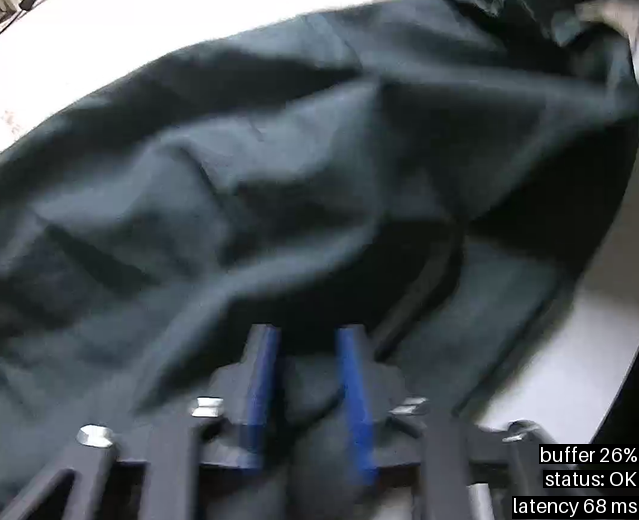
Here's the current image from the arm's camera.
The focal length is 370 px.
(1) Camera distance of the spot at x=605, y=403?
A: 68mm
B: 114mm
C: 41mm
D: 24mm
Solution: B
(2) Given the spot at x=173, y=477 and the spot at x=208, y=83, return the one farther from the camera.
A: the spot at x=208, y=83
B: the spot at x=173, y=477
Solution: A
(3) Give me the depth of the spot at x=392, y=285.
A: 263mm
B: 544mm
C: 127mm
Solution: C
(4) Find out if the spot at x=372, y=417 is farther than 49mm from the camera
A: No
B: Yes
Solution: B
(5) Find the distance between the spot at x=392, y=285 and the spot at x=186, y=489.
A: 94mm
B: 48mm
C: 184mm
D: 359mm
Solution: A
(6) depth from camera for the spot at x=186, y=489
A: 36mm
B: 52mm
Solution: B
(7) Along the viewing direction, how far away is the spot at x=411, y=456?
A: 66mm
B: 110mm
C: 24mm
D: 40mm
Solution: A
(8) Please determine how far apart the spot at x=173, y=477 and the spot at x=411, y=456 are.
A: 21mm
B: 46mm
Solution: B
